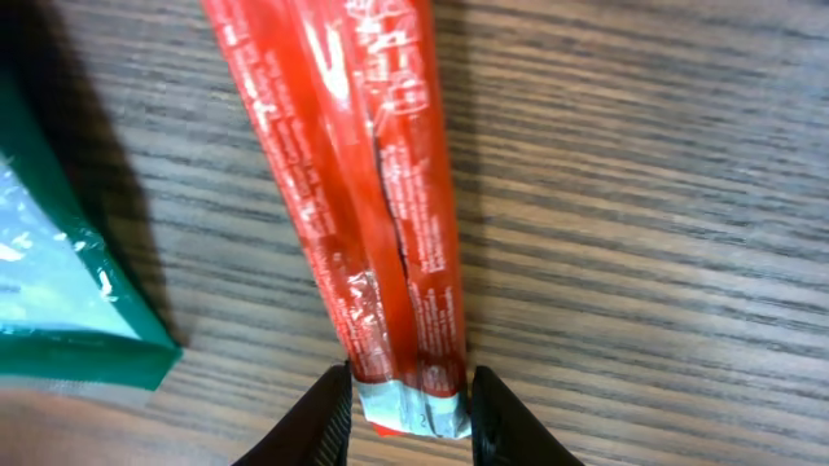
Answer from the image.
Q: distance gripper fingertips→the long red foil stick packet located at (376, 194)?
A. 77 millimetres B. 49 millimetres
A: B
